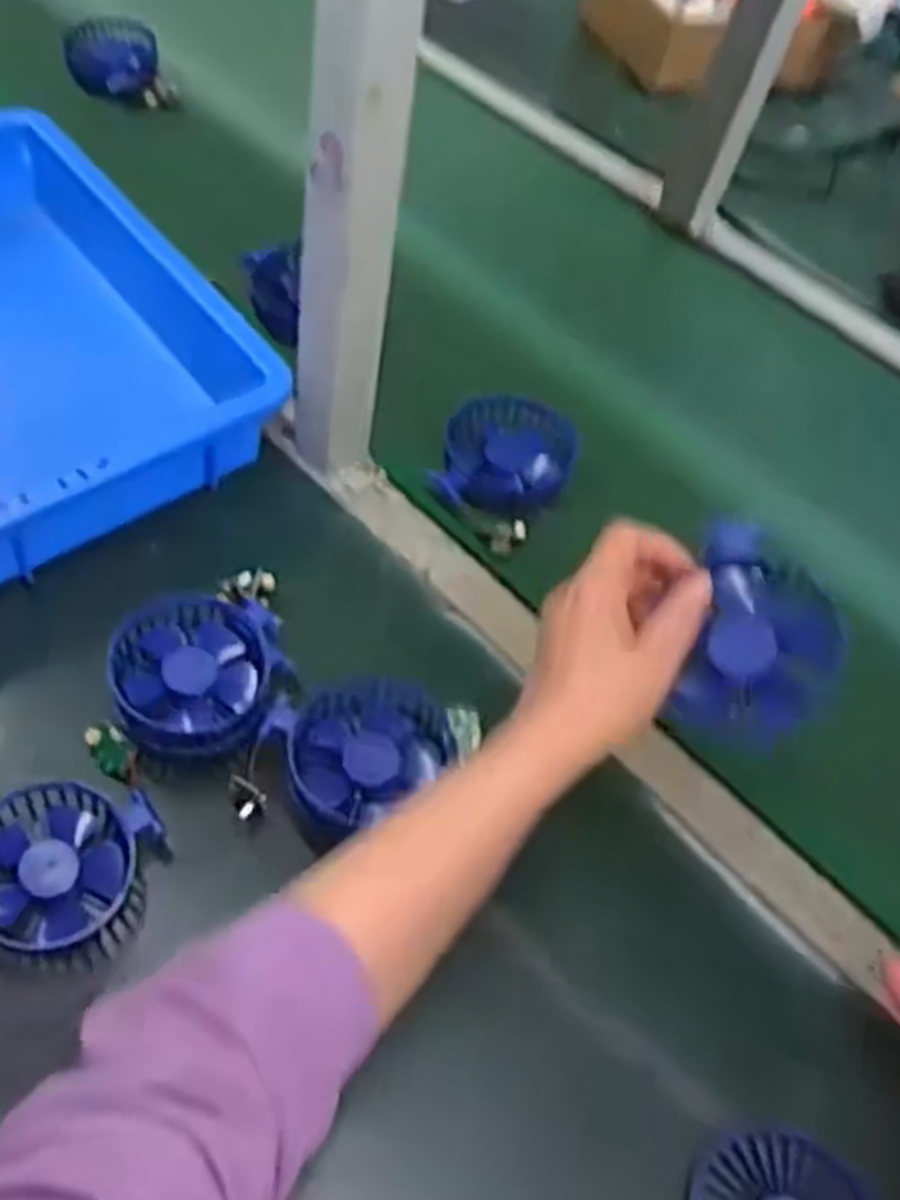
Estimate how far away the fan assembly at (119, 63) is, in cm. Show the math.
Opposite edges: (63, 34), (176, 106)
Real size ≈ 12.7 cm
Apparent size = sqrt((176 - 63)^2 + (106 - 34)^2) = 134 px
Focal length ≈ 1080 px
Distance from the camera = focal length * real size / apparent size = 1080 * 12.7 / 134 = 102.4 cm
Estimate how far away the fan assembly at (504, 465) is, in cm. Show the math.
Opposite edges: (545, 405), (459, 515)
Real size ≈ 9.8 cm
Apparent size = sqrt((545 - 459)^2 + (515 - 405)^2) = 140 px
Distance from the camera = focal length * real size / apparent size = 1080 * 9.8 / 140 = 75.6 cm
